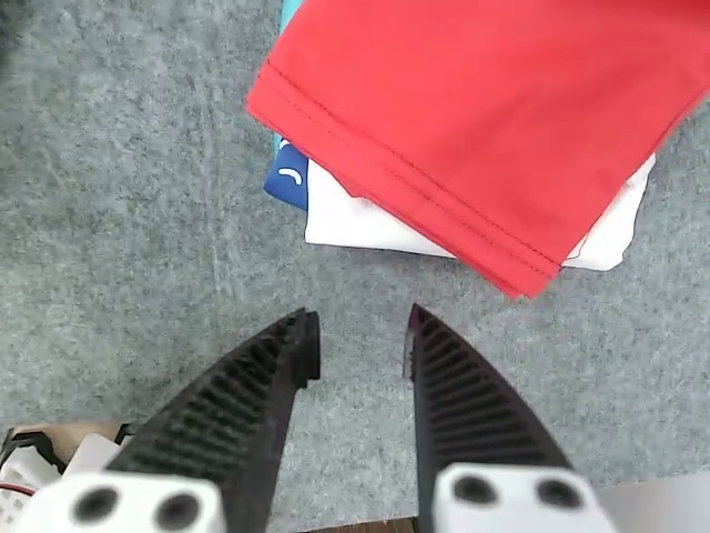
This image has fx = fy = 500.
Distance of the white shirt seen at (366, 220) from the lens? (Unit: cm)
22.8 cm

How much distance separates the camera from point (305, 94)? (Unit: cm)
20.1 cm

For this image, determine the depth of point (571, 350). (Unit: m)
0.311 m

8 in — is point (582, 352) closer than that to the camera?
No

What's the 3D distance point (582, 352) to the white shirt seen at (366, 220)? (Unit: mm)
178 mm

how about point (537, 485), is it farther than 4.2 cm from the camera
Yes

